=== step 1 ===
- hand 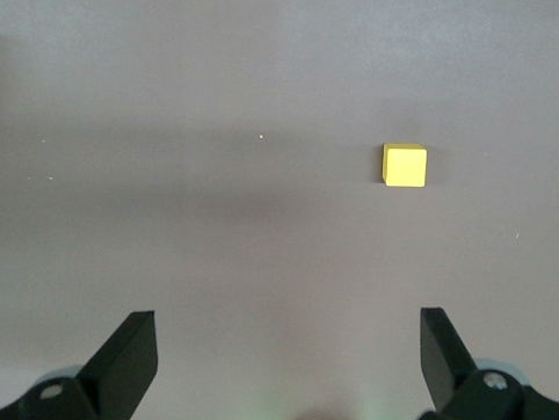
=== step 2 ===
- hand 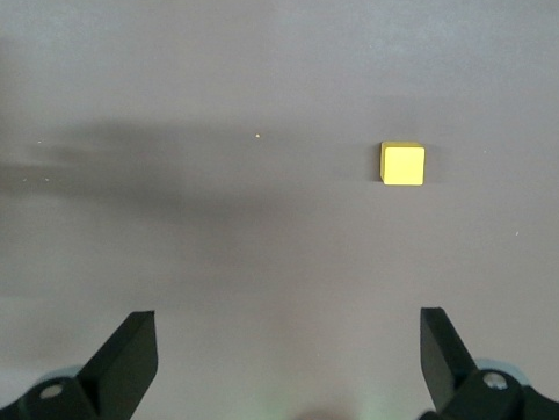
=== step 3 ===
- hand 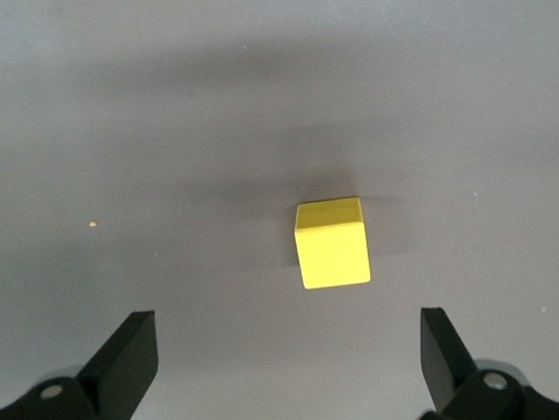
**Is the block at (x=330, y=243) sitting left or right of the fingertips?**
right

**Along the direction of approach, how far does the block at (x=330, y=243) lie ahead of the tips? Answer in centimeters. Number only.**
15

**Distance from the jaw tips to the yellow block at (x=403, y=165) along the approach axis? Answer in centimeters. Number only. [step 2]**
41

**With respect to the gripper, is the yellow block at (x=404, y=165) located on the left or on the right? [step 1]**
right

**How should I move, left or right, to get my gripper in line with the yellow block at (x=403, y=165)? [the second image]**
right

